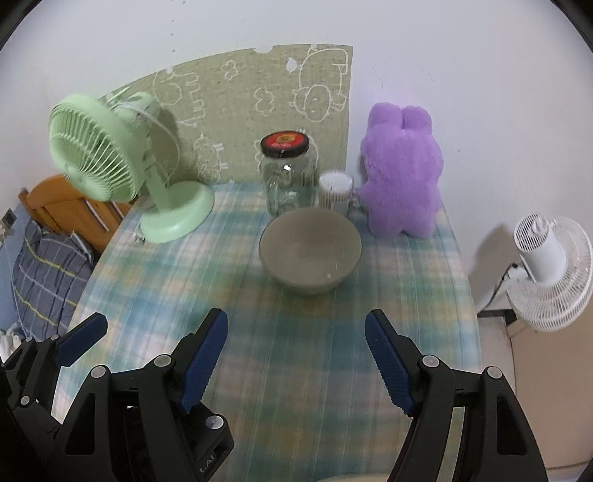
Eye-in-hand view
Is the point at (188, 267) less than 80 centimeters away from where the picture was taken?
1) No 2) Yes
2
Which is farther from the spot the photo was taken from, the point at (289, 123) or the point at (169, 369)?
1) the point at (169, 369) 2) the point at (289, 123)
2
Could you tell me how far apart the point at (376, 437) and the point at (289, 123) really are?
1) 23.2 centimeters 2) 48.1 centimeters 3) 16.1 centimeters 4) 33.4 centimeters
2
